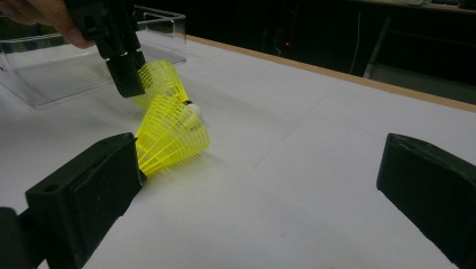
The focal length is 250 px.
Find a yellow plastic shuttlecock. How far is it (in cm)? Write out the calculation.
Pixel: (172, 132)
Edges: (151, 101), (179, 161)
Size in pixels = sqrt((179 - 151)^2 + (161 - 101)^2) = 66 px
True size: about 5.4 cm
Distance from the camera = focal length * true size / size in pixels = 250 * 5.4 / 66 = 20.5 cm
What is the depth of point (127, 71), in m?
0.240
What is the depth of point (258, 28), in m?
1.383
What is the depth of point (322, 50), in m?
1.439
